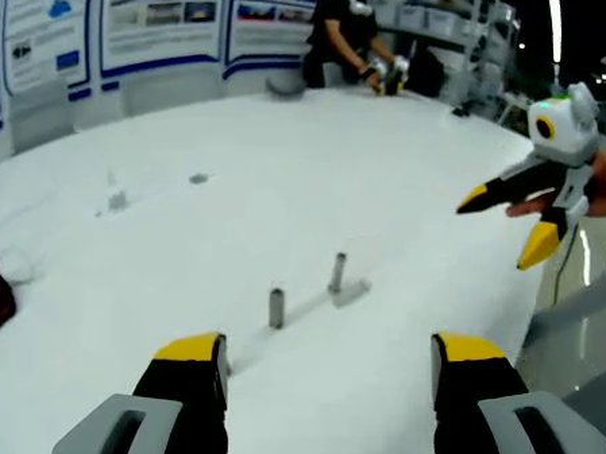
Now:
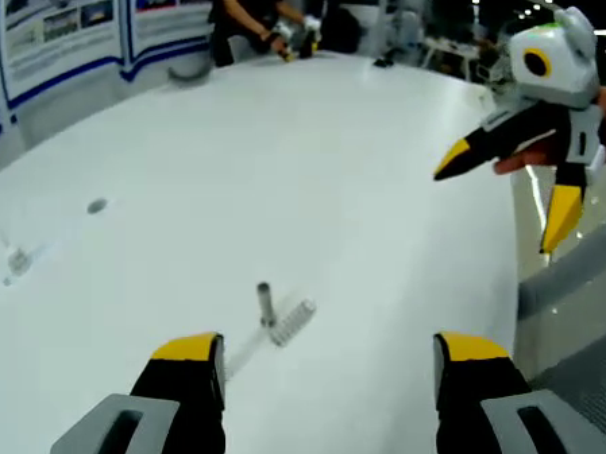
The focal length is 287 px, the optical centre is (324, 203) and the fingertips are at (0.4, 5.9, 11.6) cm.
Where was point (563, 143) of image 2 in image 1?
[556, 193]
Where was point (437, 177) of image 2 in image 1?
[459, 211]
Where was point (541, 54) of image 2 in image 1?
[548, 121]
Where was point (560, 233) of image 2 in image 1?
[533, 256]
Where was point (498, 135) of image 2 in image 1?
[512, 184]
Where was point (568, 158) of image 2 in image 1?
[554, 203]
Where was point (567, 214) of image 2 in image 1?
[540, 243]
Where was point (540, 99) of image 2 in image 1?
[547, 157]
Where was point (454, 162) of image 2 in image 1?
[473, 201]
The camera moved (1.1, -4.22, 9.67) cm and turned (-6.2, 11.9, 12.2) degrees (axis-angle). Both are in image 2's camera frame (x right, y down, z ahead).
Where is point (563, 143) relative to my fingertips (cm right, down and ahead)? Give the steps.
Match in image 1: (556, 193)
Lens distortion: too large to triangulate
Estimated depth ~ 16.6 cm
Right of the camera ~ 19.0 cm
Down from the camera ~ -4.8 cm
Offset = (right, down, depth) - fingertips = (19.0, -4.8, 16.6) - (0.4, 5.9, 11.6) = (18.6, -10.7, 5.0) cm
Is that point where the fingertips would close? no
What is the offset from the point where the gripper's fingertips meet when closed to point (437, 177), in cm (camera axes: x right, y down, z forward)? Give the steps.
Match in image 1: (459, 211)
Lens distortion: too large to triangulate
Estimated depth ~ 25.7 cm
Right of the camera ~ 10.8 cm
Down from the camera ~ -2.5 cm
Offset = (right, down, depth) - fingertips = (10.8, -2.5, 25.7) - (0.4, 5.9, 11.6) = (10.4, -8.4, 14.1) cm
Is that point where the fingertips would close? no
